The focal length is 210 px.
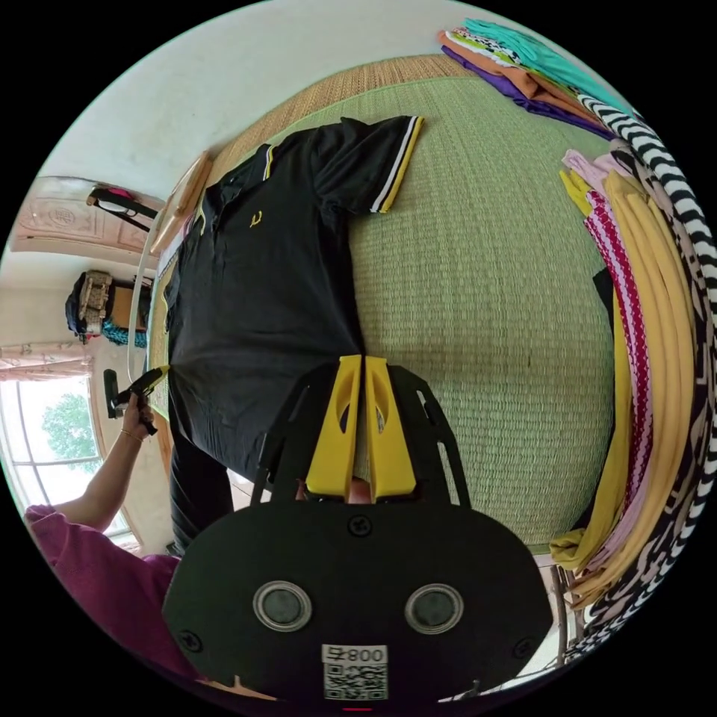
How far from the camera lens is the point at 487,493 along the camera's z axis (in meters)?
0.13

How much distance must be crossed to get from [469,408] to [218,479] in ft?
1.78

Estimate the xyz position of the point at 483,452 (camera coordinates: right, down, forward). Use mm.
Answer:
(95, 69, 138)

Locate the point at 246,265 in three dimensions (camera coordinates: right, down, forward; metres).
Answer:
(-0.167, -0.144, 0.260)

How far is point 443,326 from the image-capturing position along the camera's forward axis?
0.510 feet

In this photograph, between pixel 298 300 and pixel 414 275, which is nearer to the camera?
pixel 414 275

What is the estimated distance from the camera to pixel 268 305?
23.5 centimetres

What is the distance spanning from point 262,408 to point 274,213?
26.9 cm

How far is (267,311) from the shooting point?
0.24 m

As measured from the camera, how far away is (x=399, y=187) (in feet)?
0.55

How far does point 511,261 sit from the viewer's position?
129mm

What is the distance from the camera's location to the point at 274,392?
0.23 meters

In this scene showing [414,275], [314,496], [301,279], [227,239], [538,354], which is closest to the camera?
[314,496]

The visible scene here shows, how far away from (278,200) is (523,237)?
0.31 meters

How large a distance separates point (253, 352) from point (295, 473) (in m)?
0.22

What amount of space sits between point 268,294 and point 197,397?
259 mm

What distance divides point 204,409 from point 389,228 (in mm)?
396

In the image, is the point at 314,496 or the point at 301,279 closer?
the point at 314,496

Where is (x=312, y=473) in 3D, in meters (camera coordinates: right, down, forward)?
(-0.016, 0.036, 0.062)

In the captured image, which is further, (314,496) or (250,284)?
(250,284)

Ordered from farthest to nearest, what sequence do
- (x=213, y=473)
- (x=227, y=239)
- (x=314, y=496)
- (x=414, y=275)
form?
(x=213, y=473), (x=227, y=239), (x=414, y=275), (x=314, y=496)

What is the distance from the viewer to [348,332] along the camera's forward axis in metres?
0.18

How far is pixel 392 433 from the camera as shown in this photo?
77 mm
